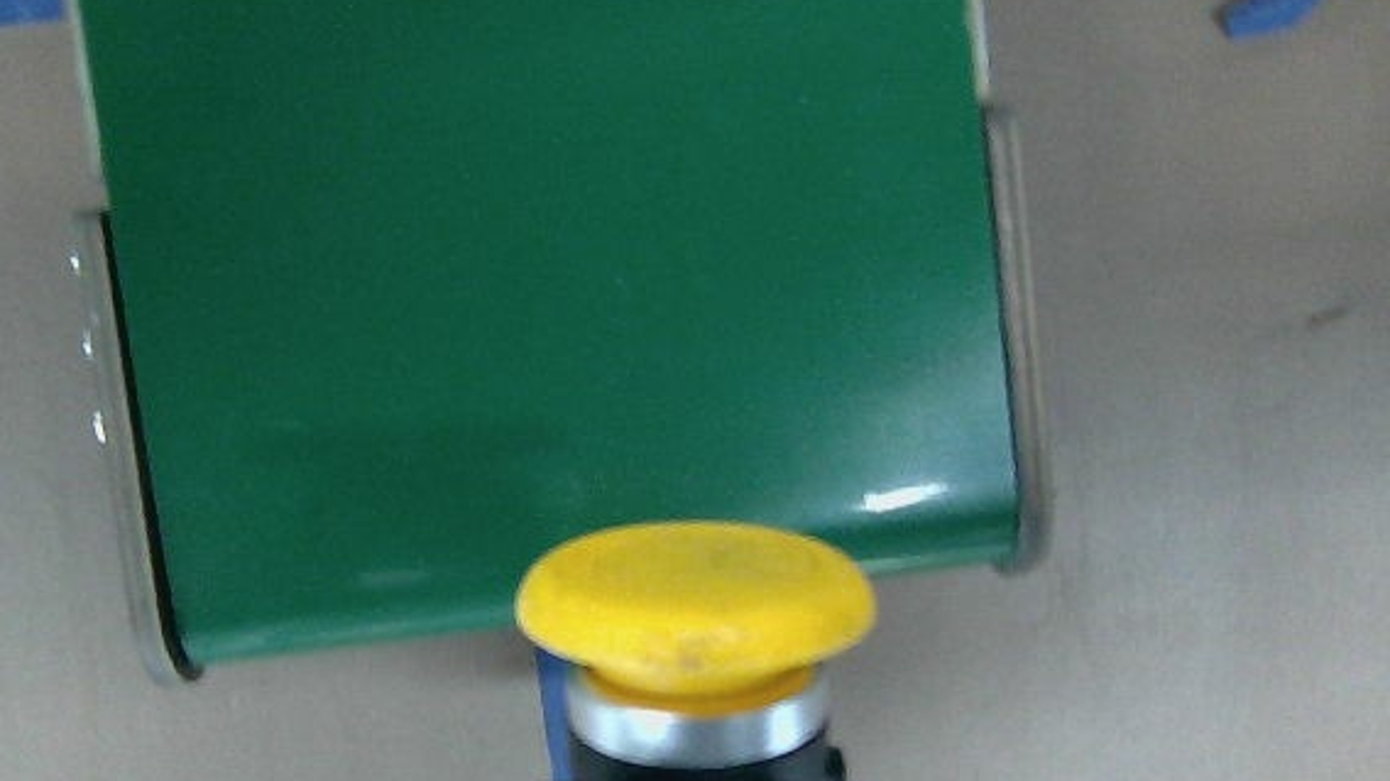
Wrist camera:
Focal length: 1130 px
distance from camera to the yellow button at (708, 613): 127 millimetres
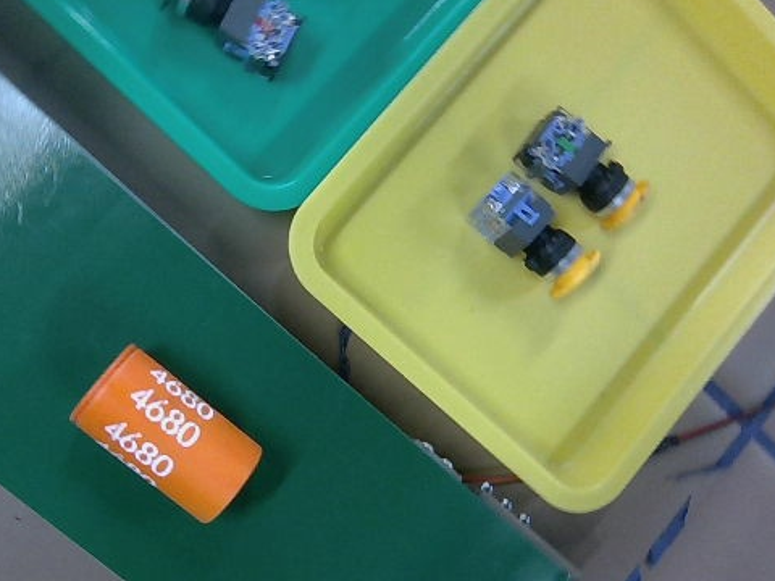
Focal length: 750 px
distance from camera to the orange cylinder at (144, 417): 345 millimetres
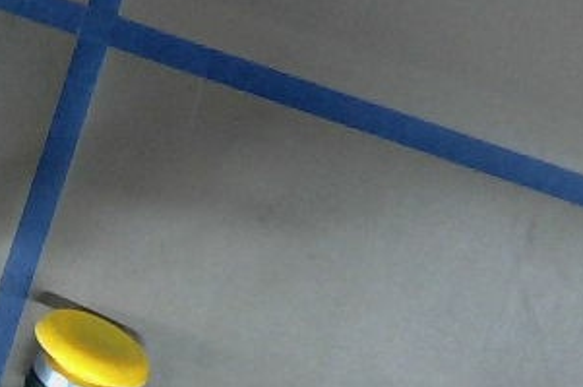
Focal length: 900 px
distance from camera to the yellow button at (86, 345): 273 millimetres
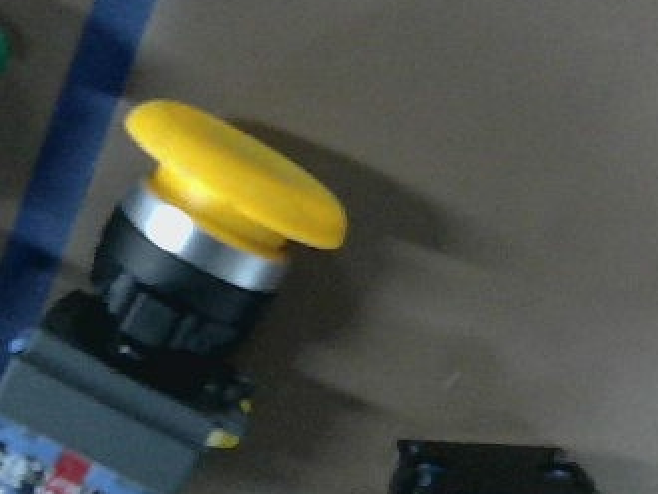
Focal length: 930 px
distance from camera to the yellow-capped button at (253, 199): 143 millimetres
